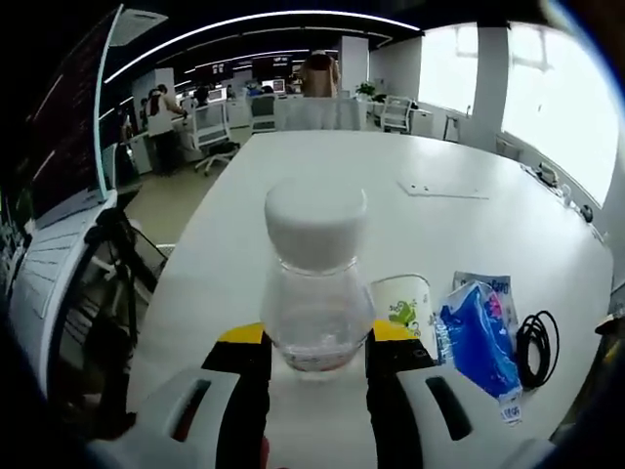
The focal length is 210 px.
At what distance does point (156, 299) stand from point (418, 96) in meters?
4.875

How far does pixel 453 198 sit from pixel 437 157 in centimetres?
32.9

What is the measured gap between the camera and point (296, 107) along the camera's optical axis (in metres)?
0.867

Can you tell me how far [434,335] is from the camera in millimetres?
139

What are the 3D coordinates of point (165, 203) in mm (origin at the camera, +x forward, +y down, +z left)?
(1897, -336, 1780)

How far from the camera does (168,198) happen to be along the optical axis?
198.2 cm

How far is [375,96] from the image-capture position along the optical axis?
2.917 m

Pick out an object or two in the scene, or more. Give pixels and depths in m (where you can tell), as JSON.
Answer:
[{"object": "black cable coil", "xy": [539, 342]}, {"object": "blue tissue pack", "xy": [479, 337], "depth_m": 0.138}, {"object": "white cap", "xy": [316, 225], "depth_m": 0.056}, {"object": "white table", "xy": [342, 166], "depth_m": 0.519}, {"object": "paper cup", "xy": [405, 305], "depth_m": 0.153}, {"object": "flat sheet", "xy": [441, 189], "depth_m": 0.441}]

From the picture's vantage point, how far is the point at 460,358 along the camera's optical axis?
0.450ft

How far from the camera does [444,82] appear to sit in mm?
2477

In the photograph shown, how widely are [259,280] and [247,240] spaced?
8.2 centimetres

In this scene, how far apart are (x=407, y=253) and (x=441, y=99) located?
13.477ft

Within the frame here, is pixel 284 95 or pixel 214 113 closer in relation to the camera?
pixel 214 113

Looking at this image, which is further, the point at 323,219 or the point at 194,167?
the point at 194,167

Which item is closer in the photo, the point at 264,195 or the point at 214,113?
the point at 264,195

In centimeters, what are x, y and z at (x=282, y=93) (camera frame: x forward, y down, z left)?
(266.7, -218.2, 56.5)

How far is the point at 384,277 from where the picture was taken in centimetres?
24.9

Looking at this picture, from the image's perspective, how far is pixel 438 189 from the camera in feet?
1.448
